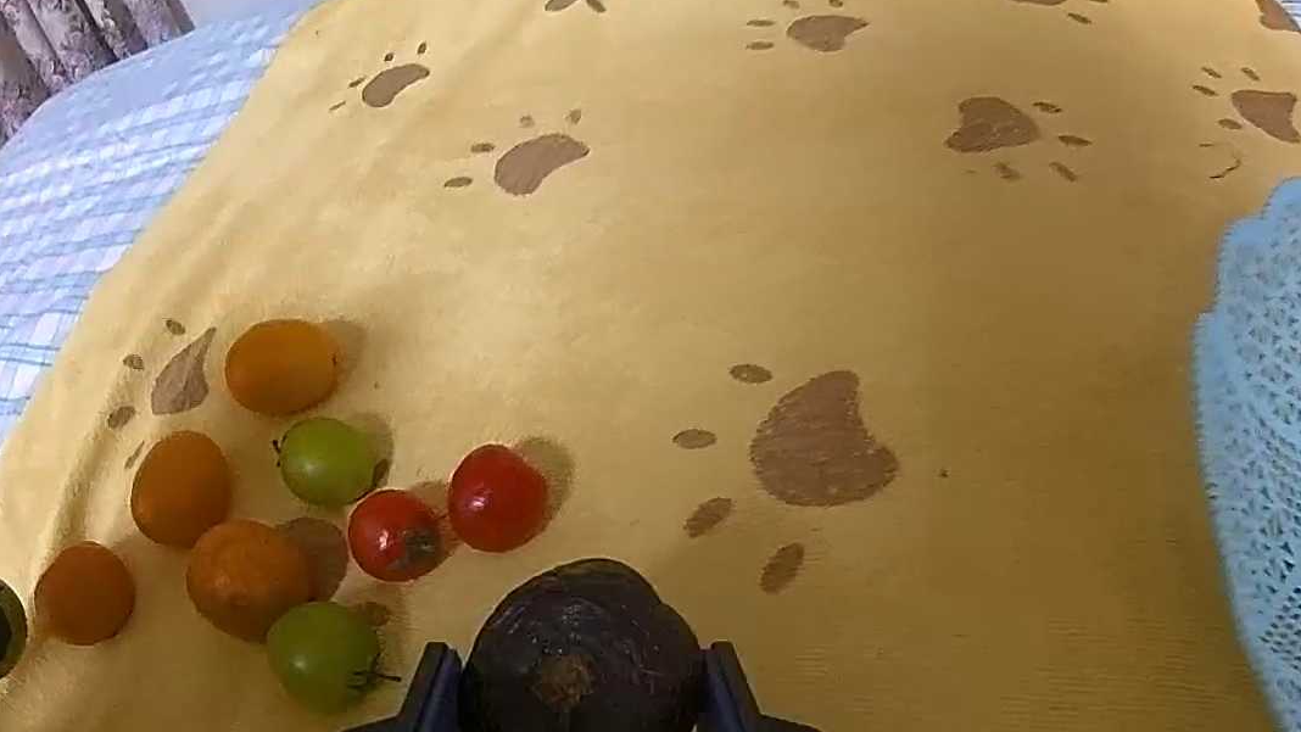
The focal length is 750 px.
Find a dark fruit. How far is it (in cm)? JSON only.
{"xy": [584, 671], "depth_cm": 10.8}
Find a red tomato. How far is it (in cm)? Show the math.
Pixel: (496, 507)
Edges: (464, 541), (527, 462)
Apparent span = √((527 − 464)² + (541 − 462)²) = 101 px
Real span ≈ 2.7 cm
Depth = focal length × real span ÷ apparent span = 750 × 2.7 ÷ 101 = 20.0 cm
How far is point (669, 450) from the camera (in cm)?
20.8
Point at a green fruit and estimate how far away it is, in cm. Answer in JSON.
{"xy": [320, 649], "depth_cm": 18.4}
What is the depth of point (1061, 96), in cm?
23.4
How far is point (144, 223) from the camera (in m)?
0.41
